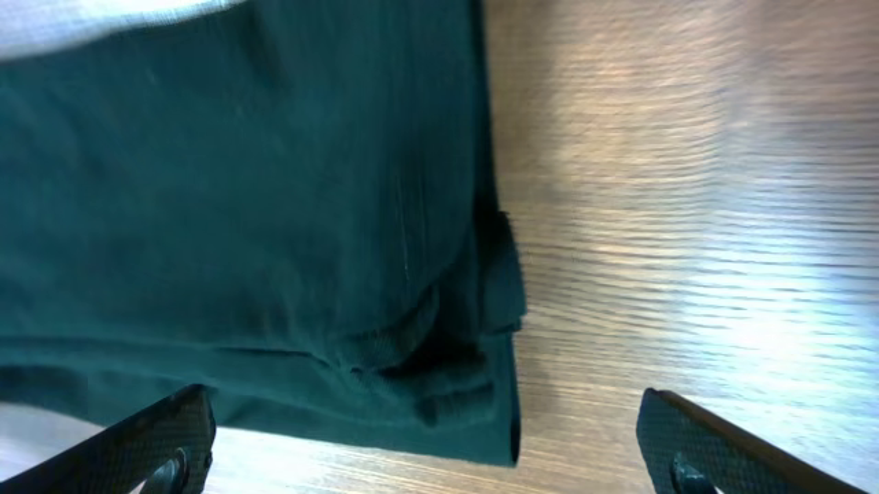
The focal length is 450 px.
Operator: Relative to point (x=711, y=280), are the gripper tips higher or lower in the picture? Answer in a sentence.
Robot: In the picture, the gripper tips appear lower than point (x=711, y=280).
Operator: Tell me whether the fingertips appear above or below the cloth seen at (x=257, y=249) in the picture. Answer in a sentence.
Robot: The fingertips appear below the cloth seen at (x=257, y=249) in the picture.
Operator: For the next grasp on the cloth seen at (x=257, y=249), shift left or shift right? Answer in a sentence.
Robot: Relative to the end effector, the cloth seen at (x=257, y=249) falls on the left.
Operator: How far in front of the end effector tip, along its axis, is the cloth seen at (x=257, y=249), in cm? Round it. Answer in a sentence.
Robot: Along the gripper's pointing direction, the cloth seen at (x=257, y=249) lies ahead of the fingertips by 9 cm.
